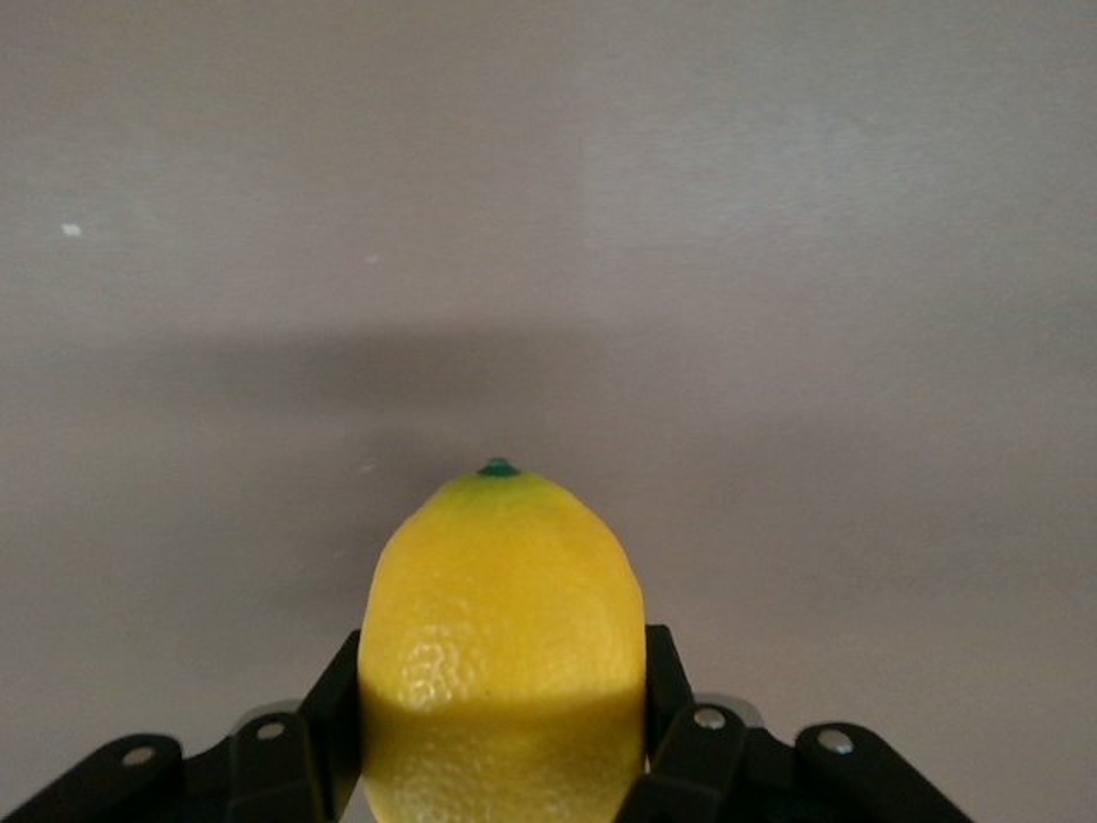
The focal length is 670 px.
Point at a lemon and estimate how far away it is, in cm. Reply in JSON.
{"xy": [501, 650], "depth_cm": 11.2}
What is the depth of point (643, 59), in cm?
23.1
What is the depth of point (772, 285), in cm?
24.5
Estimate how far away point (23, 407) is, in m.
0.27
